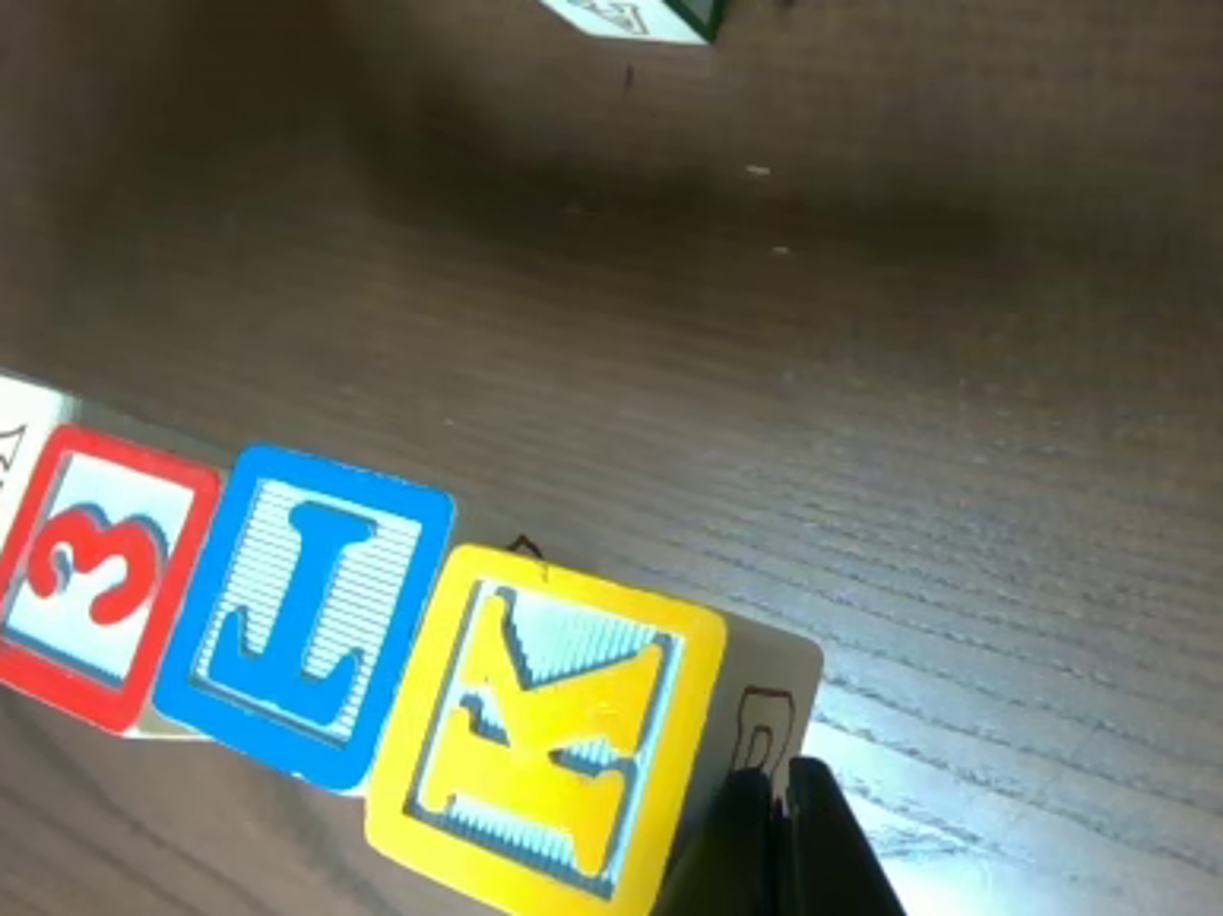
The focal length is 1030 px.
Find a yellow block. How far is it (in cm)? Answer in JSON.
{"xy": [549, 714], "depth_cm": 8.7}
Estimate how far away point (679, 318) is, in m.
0.221
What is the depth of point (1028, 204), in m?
0.198
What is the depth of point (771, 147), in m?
0.214
